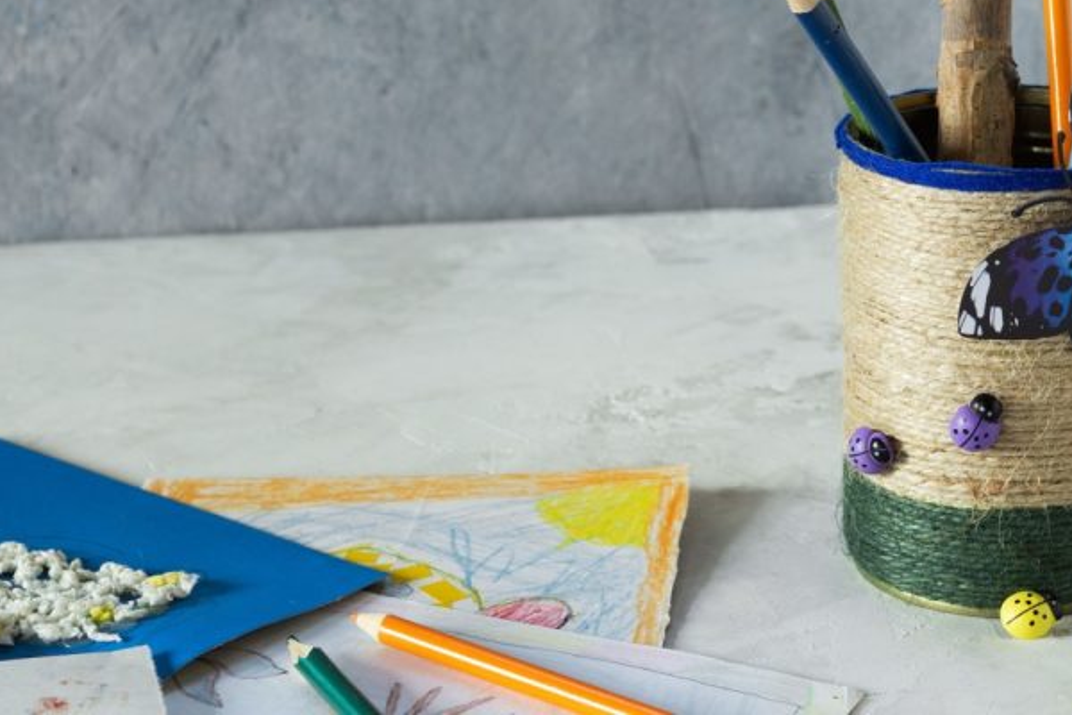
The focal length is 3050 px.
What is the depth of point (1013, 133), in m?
0.770
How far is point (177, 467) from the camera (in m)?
0.861
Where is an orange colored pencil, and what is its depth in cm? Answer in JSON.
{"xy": [1056, 11], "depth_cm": 74.7}
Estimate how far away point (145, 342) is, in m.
0.981
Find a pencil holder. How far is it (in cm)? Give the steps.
Position in the image: (933, 372)
Endpoints: (899, 99), (1063, 608)
Span in the image = sqrt((1063 - 899)^2 + (608 - 99)^2) = 535 px
Physical span ≈ 13.1 cm
Depth = focal length * physical span / span in the image = 3050 * 13.1 / 535 = 74.7 cm
